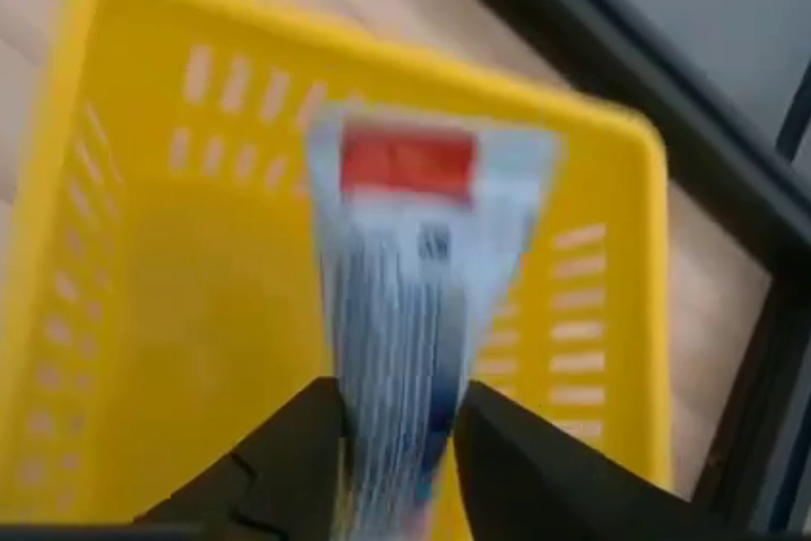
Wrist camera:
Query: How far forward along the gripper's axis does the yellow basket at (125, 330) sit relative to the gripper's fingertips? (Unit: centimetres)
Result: Along the gripper's pointing direction, the yellow basket at (125, 330) lies ahead of the fingertips by 2.7 centimetres.
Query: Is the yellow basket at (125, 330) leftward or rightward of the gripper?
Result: The yellow basket at (125, 330) lies to the gripper's left.
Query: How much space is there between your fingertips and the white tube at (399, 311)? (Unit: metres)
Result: The distance separating the white tube at (399, 311) from the fingertips is 0.025 metres.
